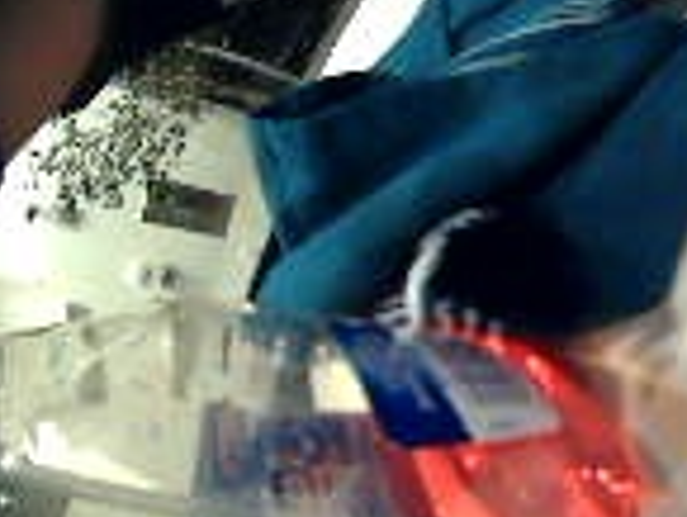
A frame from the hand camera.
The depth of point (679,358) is 2.8 inches.
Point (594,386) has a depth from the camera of 3.8 inches.
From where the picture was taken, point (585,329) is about 4.0 inches away.
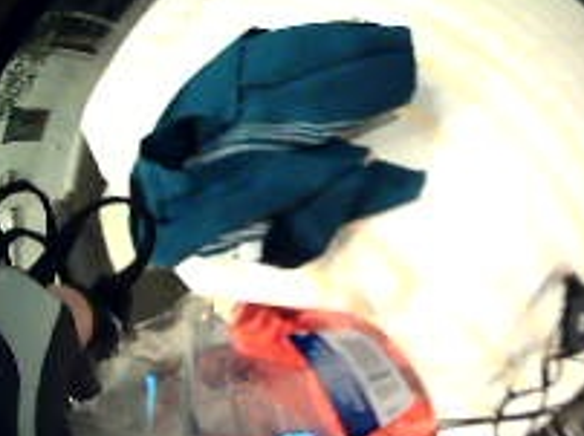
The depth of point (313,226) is 7.9 inches.
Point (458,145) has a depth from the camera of 6.8 inches.
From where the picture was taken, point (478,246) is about 6.4 inches away.
